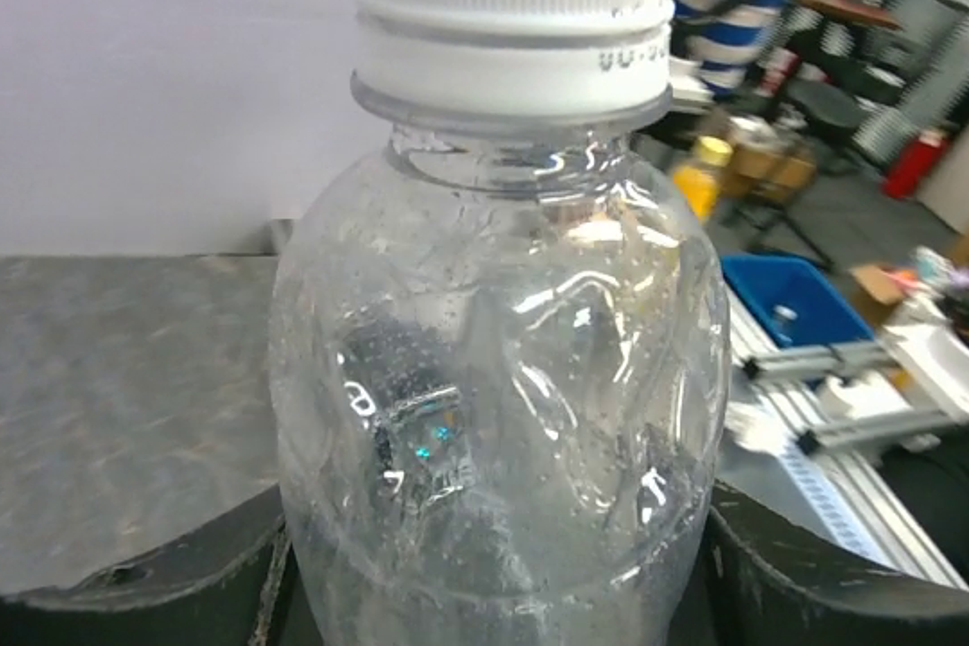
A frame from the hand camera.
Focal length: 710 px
Operator: Depth of the white cap at [510, 13] from the viewer?
[A] 6cm
[B] 13cm
Robot: A
